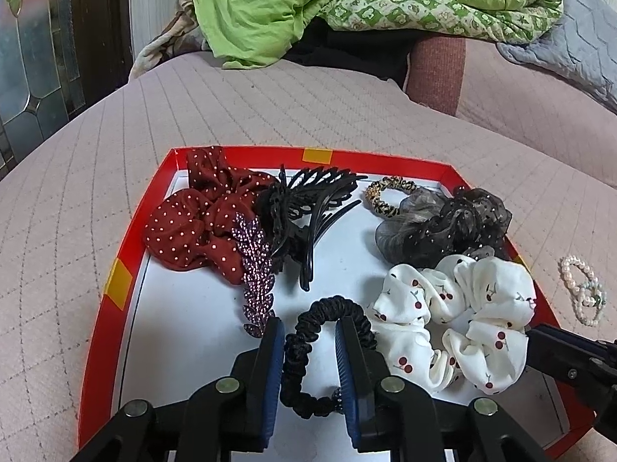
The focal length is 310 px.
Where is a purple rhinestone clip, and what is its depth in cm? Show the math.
Position in the image: (256, 273)
Edge pixels: (243, 278), (275, 274)
Span in pixels = √((275 - 243)² + (278 - 274)²) = 32 px
Physical span ≈ 1.7 cm
Depth = focal length × physical span / span in pixels = 310 × 1.7 / 32 = 16.5 cm
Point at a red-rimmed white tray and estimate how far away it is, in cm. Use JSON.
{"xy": [125, 283], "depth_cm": 14.9}
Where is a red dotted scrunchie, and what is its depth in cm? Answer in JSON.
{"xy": [194, 224], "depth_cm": 16.9}
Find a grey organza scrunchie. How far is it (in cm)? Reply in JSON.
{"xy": [447, 224], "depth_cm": 16.9}
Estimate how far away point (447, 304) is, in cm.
13.6
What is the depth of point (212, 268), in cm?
18.1
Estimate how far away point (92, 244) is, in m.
0.186
